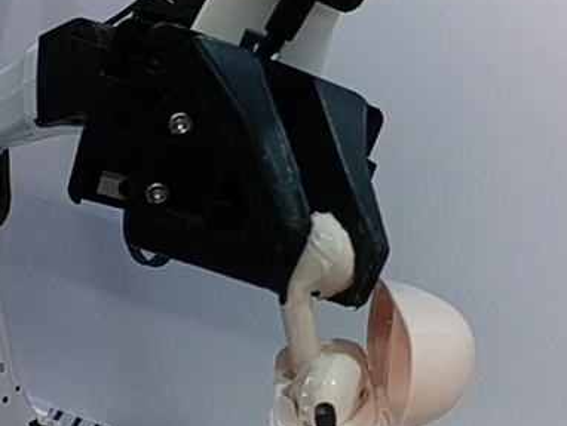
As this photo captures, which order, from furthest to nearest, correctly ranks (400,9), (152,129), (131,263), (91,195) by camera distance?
(131,263)
(400,9)
(91,195)
(152,129)

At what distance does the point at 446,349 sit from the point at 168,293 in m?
0.559

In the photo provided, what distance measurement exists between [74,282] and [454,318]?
0.609 m

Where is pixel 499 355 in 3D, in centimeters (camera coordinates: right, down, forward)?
(28.0, 18.7, 60.3)

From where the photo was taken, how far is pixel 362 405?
8.3cm

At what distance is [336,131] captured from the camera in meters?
0.129

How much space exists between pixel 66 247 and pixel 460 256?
48.7 cm

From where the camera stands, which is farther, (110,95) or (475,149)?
(475,149)

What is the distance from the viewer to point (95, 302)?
616mm

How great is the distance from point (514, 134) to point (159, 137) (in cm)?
51.0

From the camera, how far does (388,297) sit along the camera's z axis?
0.303ft

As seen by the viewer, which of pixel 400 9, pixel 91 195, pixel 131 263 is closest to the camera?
pixel 91 195

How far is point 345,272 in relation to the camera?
3.78 inches

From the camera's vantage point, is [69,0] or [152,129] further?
[69,0]

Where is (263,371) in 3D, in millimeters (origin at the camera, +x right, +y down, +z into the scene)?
(-27, 202, 624)

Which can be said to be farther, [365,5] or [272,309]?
[272,309]

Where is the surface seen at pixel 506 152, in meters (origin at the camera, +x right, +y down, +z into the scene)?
(0.259, -0.072, 0.548)

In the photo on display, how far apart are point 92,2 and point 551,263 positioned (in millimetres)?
645

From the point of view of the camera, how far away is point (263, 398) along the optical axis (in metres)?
0.632

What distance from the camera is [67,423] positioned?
0.634 m

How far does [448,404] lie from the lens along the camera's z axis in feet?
0.264

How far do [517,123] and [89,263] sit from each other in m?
0.545

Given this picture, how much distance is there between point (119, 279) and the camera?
60.8 centimetres
